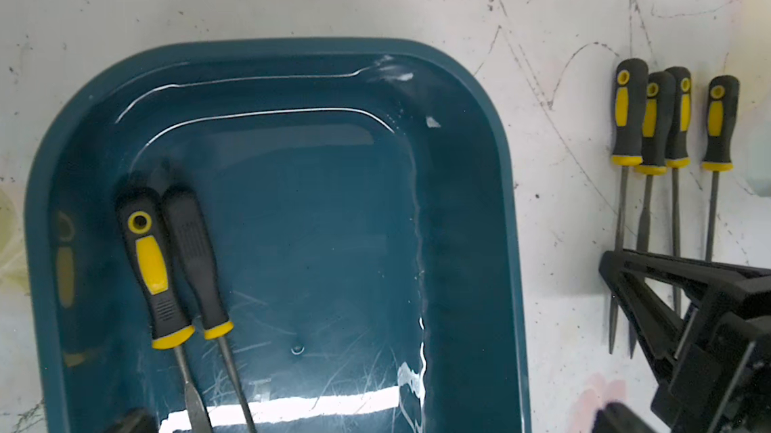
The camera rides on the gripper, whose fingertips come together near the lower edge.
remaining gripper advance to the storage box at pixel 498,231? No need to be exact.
0.10 m.
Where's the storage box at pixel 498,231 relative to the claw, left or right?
Right.
